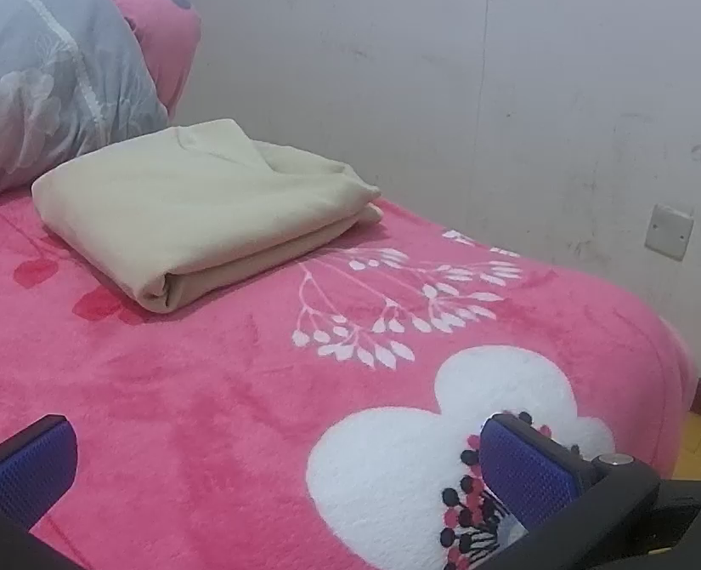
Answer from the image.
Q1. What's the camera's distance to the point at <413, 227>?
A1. 60 centimeters

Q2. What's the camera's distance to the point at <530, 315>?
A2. 46 centimeters

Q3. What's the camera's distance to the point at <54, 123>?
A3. 60 centimeters

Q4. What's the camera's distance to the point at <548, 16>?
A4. 109 centimeters

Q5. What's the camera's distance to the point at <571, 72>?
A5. 110 centimeters

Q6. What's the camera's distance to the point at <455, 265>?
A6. 52 centimeters

